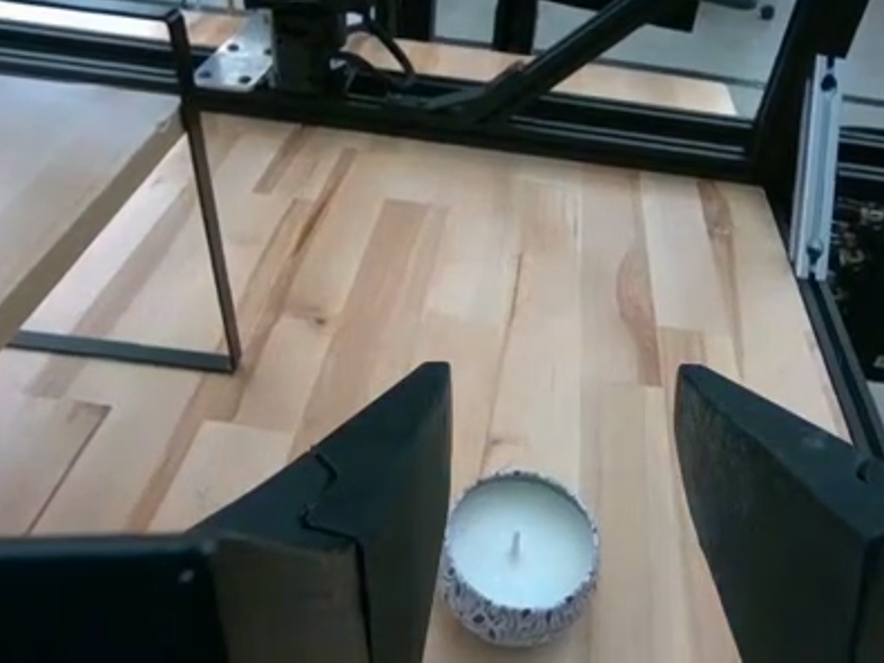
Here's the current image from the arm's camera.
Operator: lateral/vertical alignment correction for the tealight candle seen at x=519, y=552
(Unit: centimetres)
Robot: left by 0.5 centimetres and down by 13.6 centimetres
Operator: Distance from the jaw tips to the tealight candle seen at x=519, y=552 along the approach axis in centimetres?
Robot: approximately 12.0 centimetres
